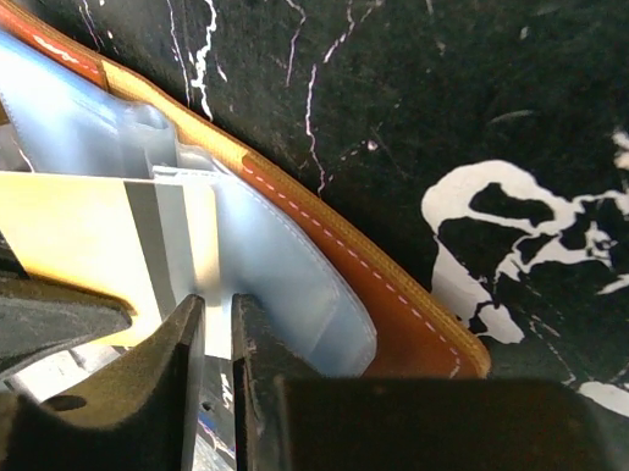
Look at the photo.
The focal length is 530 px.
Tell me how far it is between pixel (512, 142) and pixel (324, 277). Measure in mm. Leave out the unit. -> 48
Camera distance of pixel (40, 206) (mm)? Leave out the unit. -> 117
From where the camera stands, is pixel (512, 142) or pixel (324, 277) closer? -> pixel (512, 142)
